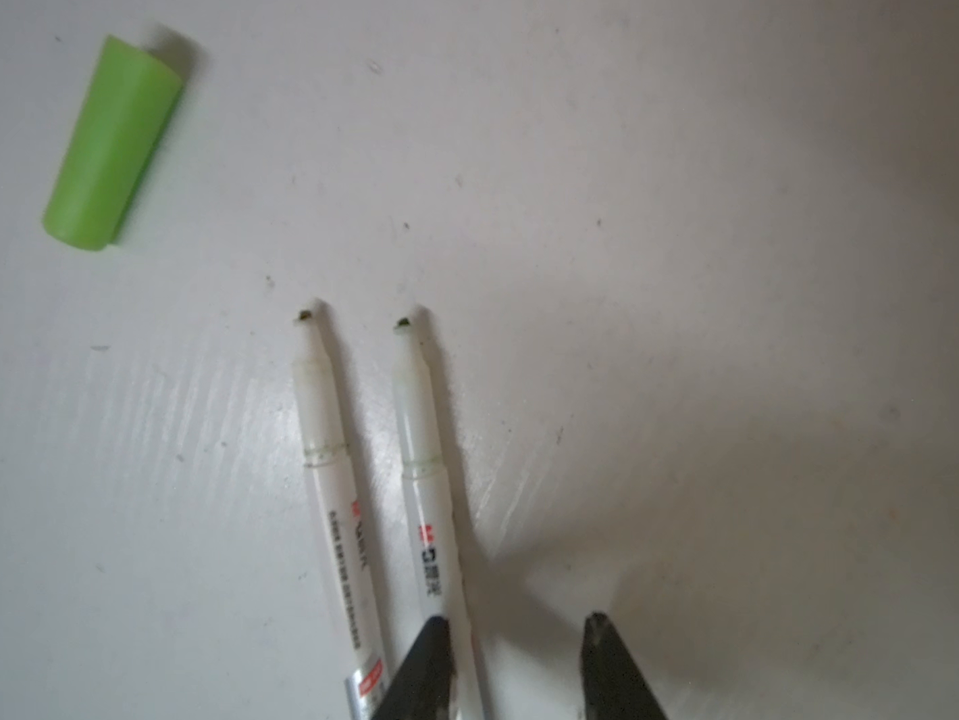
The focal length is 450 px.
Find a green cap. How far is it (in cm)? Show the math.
Pixel: (110, 142)
Opposite edges: (79, 249), (150, 47)
Apparent size = sqrt((150 - 79)^2 + (249 - 47)^2) = 214 px
Actual size ≈ 4.2 cm
Distance from the camera = focal length * actual size / apparent size = 450 * 4.2 / 214 = 8.8 cm
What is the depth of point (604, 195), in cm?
9.0
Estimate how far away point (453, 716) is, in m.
0.105
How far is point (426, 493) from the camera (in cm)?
10.1
